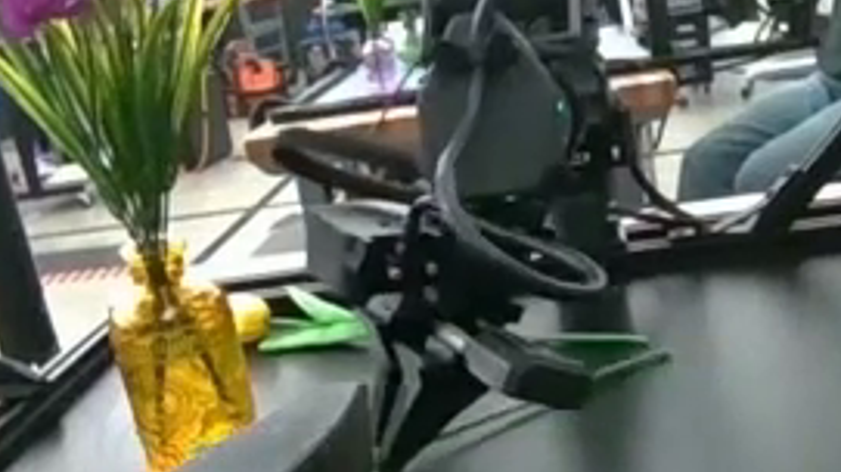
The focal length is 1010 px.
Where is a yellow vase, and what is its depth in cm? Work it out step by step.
Pixel: (181, 358)
Edge pixels: (122, 372), (238, 337)
Size in the image = sqrt((238 - 122)^2 + (372 - 337)^2) = 121 px
Physical size: about 5.9 cm
Depth = focal length * physical size / size in the image = 1010 * 5.9 / 121 = 49.2 cm
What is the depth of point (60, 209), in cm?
447.1
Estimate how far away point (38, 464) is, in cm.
59.1
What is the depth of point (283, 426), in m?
0.089
